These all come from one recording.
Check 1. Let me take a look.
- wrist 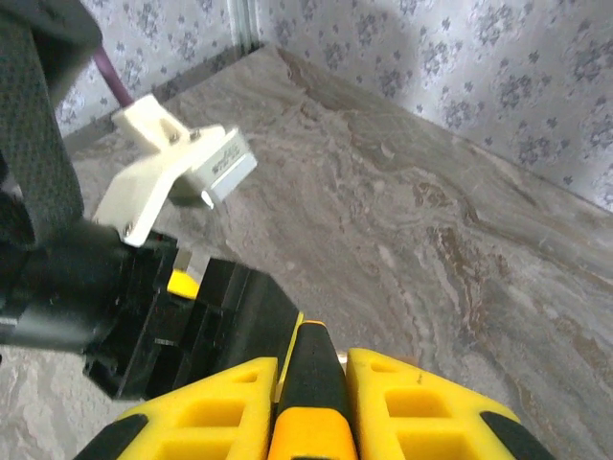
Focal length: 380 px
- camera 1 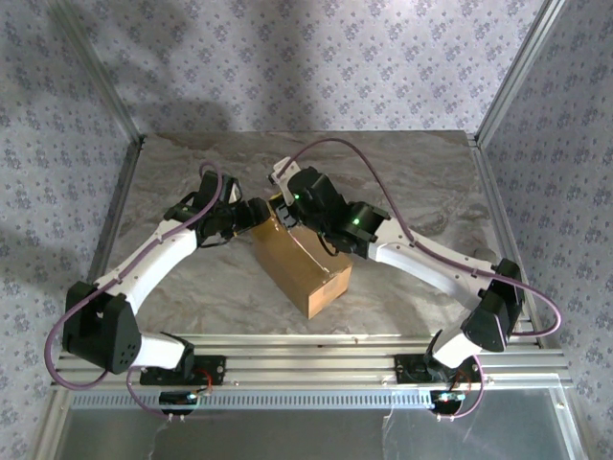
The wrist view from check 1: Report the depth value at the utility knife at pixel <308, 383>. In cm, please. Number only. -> 7.5
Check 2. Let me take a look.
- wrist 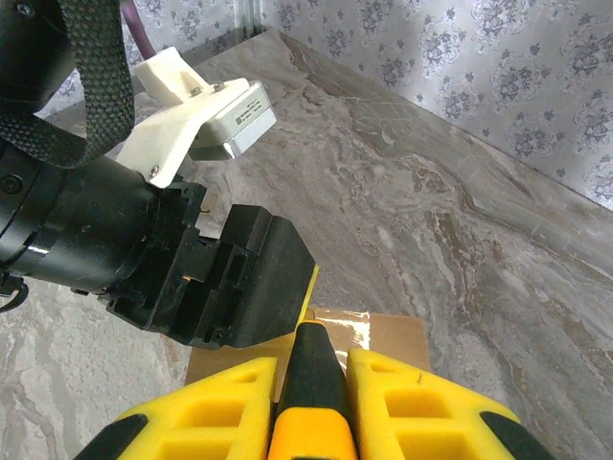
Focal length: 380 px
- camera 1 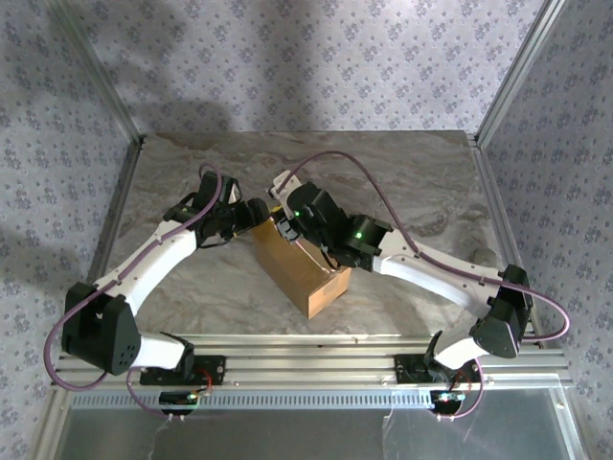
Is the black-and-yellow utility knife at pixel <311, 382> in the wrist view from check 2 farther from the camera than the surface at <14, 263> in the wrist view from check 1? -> no
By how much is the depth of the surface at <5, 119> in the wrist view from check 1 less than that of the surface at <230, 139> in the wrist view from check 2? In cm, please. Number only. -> 10.5
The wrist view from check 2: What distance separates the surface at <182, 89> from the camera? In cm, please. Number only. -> 19.8
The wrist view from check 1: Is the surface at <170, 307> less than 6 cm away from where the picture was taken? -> no
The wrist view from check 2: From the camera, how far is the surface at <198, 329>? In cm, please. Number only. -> 14.5
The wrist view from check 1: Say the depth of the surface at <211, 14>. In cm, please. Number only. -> 65.8
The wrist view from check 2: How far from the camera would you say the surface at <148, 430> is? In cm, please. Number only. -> 5.7
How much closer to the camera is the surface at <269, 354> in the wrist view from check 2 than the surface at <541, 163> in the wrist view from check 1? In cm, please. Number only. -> 32.0
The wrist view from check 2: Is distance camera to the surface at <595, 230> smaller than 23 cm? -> no
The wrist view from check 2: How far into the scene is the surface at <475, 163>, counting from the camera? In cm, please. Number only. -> 53.9
